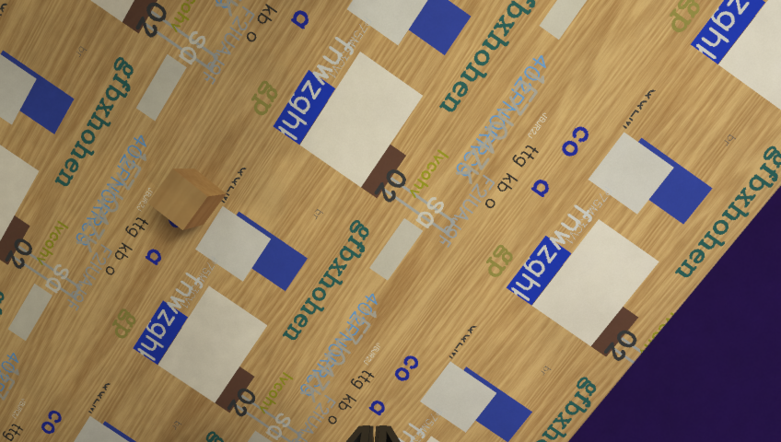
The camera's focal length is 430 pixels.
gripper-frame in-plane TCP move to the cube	left by 11.7 centimetres / up by 7.6 centimetres
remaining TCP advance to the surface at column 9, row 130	14.2 centimetres
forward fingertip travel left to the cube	11.2 centimetres
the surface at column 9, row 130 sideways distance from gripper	left by 24.6 centimetres
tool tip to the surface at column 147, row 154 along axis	13.9 centimetres
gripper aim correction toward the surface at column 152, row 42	left by 14.7 centimetres / up by 17.2 centimetres
